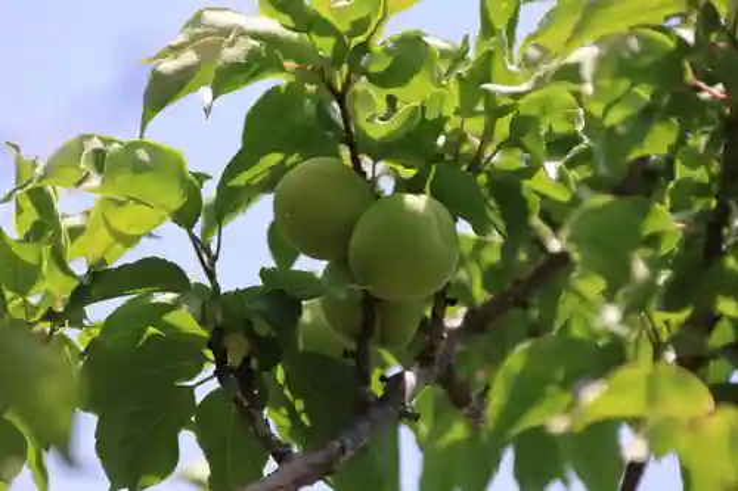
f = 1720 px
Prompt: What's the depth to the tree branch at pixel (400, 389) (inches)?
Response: 24.8 inches or so.

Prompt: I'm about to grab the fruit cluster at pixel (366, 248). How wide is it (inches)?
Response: Best guess: 2.8 inches.

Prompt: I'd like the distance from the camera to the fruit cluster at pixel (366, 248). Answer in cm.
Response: Maybe 60.8 centimetres.

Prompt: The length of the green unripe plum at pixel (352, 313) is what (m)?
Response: Best guess, 0.037 metres.

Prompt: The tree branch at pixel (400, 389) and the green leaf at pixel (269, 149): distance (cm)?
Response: Straight line: 10.1 centimetres.

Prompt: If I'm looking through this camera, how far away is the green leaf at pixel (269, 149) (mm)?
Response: 610 millimetres, roughly.

